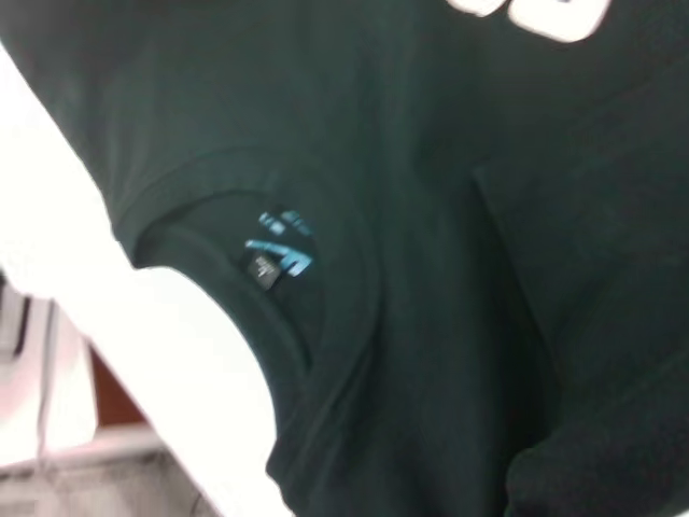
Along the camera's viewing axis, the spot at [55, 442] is 72.6 centimeters out.
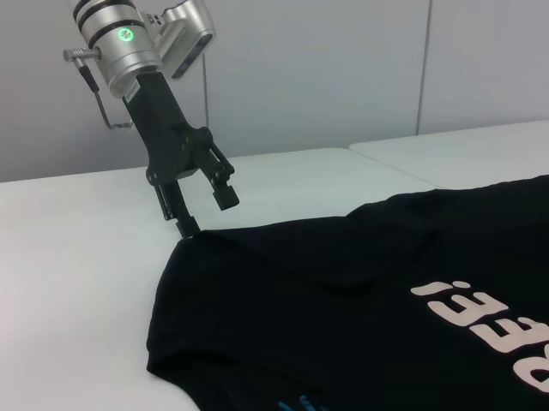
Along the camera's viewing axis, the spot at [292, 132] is 92.9 centimeters out.
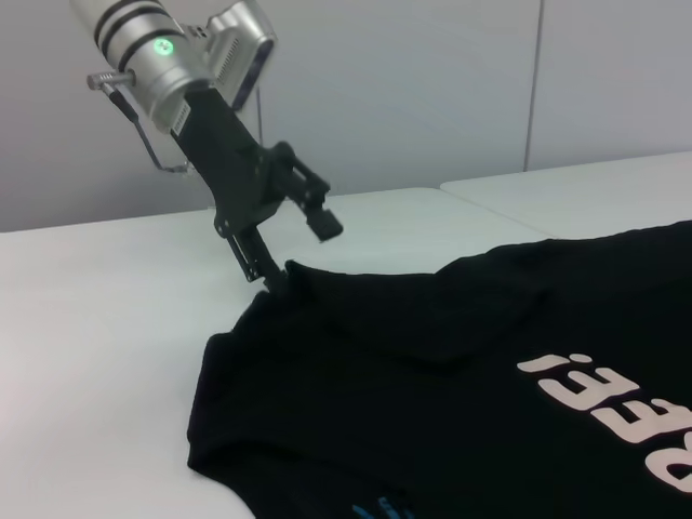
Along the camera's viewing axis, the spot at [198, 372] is 42.7 centimeters out.
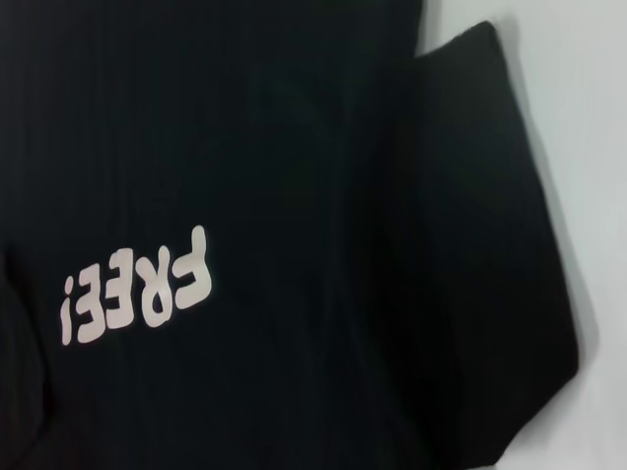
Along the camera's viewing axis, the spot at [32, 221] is 51.0 centimeters out.
